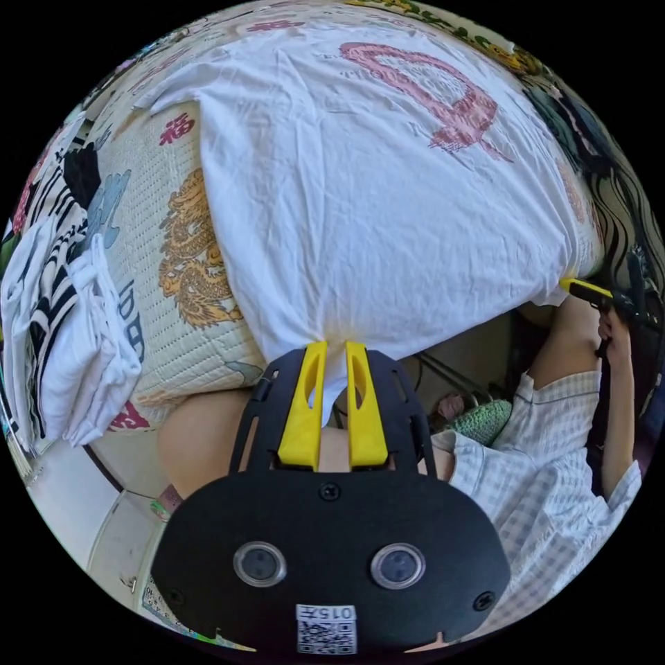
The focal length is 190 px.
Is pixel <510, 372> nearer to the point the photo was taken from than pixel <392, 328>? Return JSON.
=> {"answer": false}
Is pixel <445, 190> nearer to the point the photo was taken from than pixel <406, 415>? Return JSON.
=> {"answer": false}
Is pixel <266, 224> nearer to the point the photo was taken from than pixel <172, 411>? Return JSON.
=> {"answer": true}
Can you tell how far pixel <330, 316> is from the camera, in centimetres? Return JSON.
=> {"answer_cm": 18.1}
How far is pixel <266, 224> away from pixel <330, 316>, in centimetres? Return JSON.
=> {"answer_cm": 10.5}
